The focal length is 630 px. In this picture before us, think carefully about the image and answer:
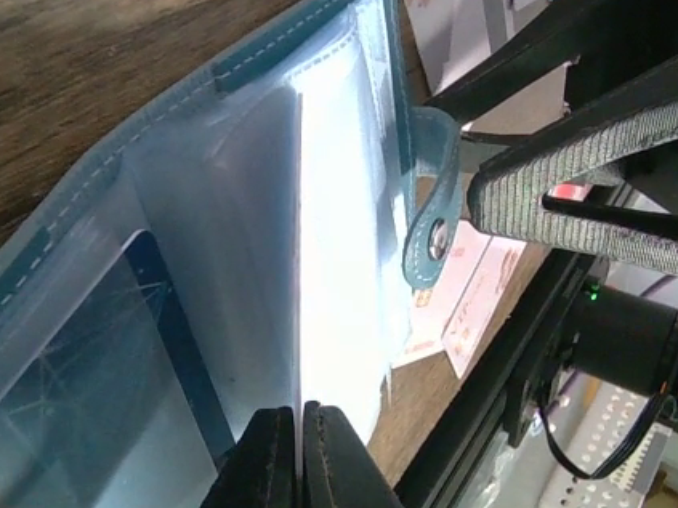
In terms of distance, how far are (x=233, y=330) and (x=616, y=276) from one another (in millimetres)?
431

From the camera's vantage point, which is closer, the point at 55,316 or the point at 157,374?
the point at 55,316

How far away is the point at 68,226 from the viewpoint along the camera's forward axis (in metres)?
0.084

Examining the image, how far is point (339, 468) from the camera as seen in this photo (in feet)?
0.239

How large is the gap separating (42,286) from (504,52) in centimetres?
13.6

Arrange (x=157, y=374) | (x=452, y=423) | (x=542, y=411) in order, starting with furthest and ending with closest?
(x=542, y=411) > (x=452, y=423) > (x=157, y=374)

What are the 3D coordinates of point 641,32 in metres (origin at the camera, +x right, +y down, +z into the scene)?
(0.085, -0.062, 0.177)

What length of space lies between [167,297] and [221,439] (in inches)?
1.49

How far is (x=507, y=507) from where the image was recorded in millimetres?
523

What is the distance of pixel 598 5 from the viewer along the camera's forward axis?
168 mm

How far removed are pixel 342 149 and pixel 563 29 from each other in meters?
0.086

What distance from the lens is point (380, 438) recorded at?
234 mm

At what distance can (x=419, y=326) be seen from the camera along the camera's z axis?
228 mm

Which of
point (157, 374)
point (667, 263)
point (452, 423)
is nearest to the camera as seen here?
point (157, 374)

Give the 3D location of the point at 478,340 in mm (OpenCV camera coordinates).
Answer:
(65, 40, 302)

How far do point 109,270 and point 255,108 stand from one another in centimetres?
3.4

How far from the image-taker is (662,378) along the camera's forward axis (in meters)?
0.404

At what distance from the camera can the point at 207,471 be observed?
125 millimetres

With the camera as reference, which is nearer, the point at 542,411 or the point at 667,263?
the point at 667,263

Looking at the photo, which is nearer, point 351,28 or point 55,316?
point 55,316

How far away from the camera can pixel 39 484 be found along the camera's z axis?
0.292 feet

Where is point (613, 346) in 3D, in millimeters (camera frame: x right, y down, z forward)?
(175, 59, 418)
